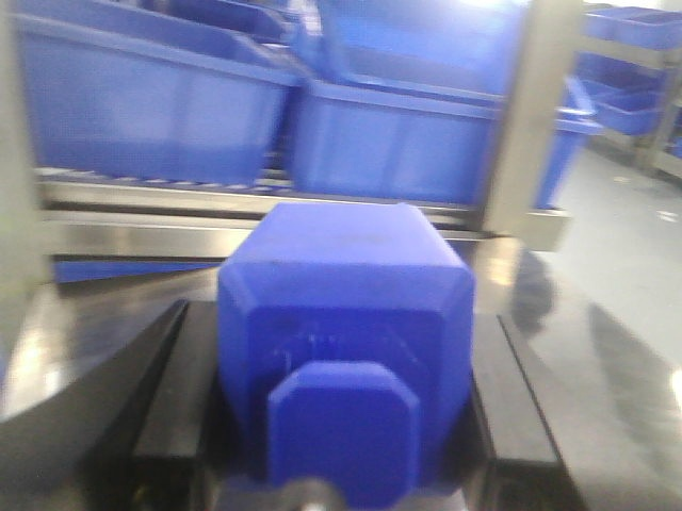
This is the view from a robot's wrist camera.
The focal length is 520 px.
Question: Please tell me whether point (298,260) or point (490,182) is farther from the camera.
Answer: point (490,182)

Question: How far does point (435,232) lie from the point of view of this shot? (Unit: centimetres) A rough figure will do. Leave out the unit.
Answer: 11

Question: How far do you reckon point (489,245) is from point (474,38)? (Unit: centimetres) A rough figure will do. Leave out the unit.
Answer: 41

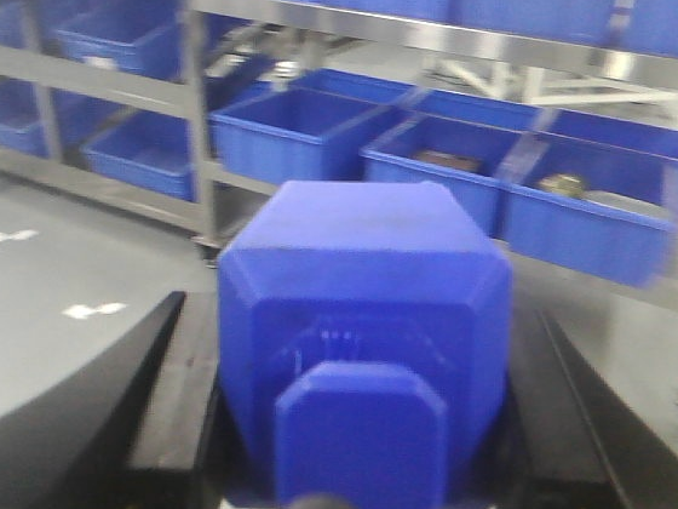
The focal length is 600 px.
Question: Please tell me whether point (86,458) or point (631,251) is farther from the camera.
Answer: point (631,251)

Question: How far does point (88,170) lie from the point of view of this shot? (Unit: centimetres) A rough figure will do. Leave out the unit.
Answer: 220

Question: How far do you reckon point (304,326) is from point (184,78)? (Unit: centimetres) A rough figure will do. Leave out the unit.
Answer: 191

